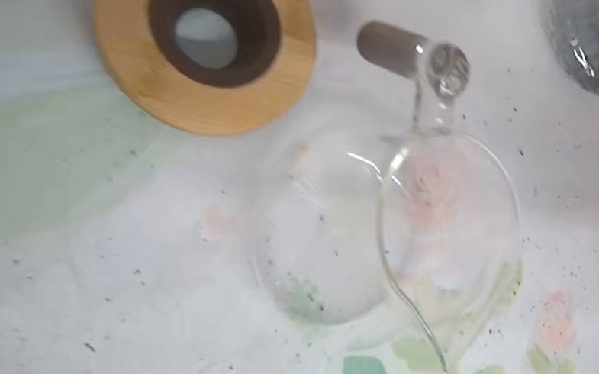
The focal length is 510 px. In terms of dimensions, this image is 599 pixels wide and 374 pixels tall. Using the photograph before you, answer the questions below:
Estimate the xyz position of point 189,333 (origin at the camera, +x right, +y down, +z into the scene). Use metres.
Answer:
(-0.048, 0.065, 0.274)

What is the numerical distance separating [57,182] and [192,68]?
0.073m

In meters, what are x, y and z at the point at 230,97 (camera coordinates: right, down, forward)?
(-0.029, -0.040, 0.263)

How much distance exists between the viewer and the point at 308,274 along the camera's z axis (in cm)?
29.6

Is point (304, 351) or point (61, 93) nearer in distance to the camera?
point (61, 93)

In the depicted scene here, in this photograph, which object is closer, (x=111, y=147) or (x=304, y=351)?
(x=111, y=147)

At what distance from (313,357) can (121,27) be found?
178 millimetres

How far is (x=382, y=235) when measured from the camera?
1.026 feet

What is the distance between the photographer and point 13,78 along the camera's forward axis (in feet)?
0.855

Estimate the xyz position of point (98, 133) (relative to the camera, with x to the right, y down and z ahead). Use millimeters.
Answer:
(-86, -24, 270)

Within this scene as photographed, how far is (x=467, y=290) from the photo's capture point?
0.332 m

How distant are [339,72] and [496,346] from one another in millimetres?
202

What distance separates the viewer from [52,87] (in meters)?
0.265

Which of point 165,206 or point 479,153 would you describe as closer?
point 165,206

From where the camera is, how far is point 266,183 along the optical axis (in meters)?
0.293

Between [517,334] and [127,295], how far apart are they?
0.246 metres

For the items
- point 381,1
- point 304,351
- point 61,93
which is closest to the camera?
point 61,93

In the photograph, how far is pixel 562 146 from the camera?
379 mm

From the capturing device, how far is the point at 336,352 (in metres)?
0.298

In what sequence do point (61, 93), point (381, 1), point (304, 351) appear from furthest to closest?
point (381, 1) → point (304, 351) → point (61, 93)

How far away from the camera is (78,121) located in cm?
26.7

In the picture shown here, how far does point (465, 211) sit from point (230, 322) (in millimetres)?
163

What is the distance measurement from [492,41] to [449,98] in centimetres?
18.1
